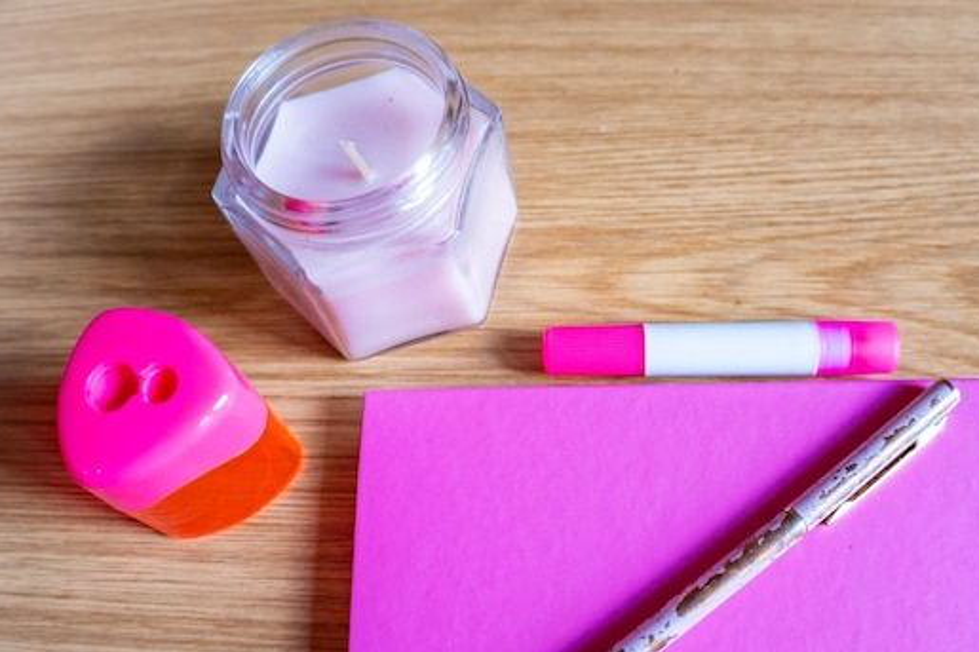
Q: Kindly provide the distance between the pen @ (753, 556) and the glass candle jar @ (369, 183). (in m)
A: 0.117 metres
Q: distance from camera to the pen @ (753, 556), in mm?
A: 319 millimetres
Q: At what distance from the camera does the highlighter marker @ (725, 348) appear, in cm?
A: 33.7 centimetres
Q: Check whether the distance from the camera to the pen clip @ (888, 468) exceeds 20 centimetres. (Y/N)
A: Y
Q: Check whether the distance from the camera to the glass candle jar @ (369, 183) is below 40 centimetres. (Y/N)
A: Y
